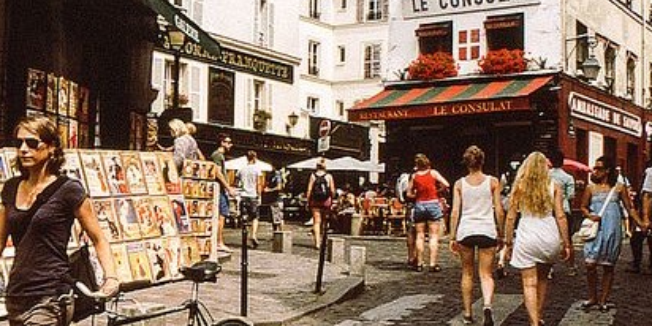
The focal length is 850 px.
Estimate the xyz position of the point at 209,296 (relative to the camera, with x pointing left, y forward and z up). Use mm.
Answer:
(1326, 9659, -1529)

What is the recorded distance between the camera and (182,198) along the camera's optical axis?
1097 centimetres

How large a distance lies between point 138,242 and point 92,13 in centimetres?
454

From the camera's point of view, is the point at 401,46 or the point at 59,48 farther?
the point at 401,46

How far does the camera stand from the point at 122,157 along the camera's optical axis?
395 inches

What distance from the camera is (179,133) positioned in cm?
1261

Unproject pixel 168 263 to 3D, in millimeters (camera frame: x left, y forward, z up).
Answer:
(1917, 10343, -1228)

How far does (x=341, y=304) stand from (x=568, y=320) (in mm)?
2636

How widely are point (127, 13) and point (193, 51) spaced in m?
15.1

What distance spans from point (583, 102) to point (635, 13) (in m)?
6.47

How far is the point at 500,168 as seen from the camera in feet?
82.6

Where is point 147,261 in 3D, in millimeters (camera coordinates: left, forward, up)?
(2081, 9935, -1160)

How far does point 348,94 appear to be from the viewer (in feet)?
133

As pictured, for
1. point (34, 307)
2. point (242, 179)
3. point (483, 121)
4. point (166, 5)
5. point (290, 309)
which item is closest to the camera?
point (34, 307)

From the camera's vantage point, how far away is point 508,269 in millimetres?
12893

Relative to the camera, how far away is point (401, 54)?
26931 mm

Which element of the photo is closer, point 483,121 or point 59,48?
point 59,48

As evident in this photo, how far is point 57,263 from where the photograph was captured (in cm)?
404

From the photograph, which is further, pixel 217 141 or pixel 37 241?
pixel 217 141

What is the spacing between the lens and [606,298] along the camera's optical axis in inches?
380

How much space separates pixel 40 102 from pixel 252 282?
3.75 metres

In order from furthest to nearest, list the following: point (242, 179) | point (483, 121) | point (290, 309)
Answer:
1. point (483, 121)
2. point (242, 179)
3. point (290, 309)

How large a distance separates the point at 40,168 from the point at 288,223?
2252 cm
